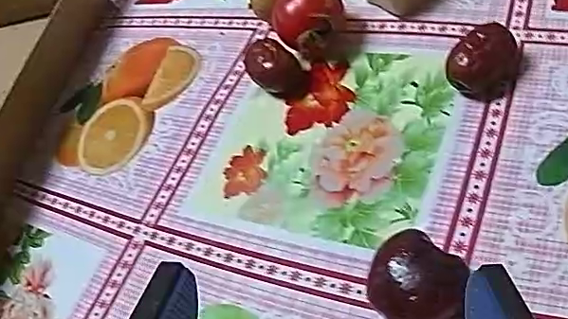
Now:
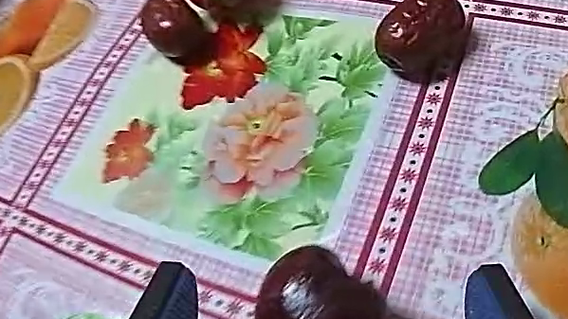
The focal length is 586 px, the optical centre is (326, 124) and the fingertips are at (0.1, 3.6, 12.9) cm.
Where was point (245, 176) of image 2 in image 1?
[346, 185]
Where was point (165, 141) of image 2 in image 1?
[276, 162]
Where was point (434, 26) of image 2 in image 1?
[493, 54]
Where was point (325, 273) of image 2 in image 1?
[421, 249]
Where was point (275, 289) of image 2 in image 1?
[382, 264]
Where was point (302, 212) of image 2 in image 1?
[396, 210]
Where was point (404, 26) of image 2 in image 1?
[468, 56]
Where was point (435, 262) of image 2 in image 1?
[505, 241]
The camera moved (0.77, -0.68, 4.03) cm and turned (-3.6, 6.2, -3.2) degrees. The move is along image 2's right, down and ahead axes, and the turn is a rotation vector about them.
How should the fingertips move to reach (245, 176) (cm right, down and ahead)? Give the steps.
Same point in image 1: (346, 185)
Lens distortion: small
Corrected for the turn = (346, 185) rotated by (3.6, -6.2, 3.2) degrees = (280, 147)
Shift in x = 280 - 245 = 35 px
Pixels from centre = 280 - 326 = -46 px
Depth = (focal length * move right - pixels from centre * move ahead) / shift = (586 * 0.77 - (-46) * 4.03) / 35 = (451.22 - (-185.38)) / 35 = 636.6 / 35 = 18.2 cm
Right of the camera = (x - centre x) * depth / focal length = (245 - 326) * 18.2 / 586 = -2.5 cm
Down from the camera = (y - centre y) * depth / focal length = (176 - 124) * 18.2 / 586 = 1.6 cm
From the fingertips = (right, down, depth) - fingertips = (-2.5, 1.6, 18.2) - (0.1, 3.6, 12.9) = (-2.6, -2.0, 5.3) cm
Is that point where the fingertips would close? no
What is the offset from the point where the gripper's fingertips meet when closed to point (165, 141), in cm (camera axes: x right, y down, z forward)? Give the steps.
Same point in image 1: (276, 162)
Lens distortion: too large to triangulate
Depth by eye ~ 18.6 cm
Right of the camera ~ -5.3 cm
Down from the camera ~ 0.5 cm
From the fingertips = (right, down, depth) - fingertips = (-5.3, 0.5, 18.6) - (0.1, 3.6, 12.9) = (-5.4, -3.1, 5.7) cm
Is that point where the fingertips would close? no
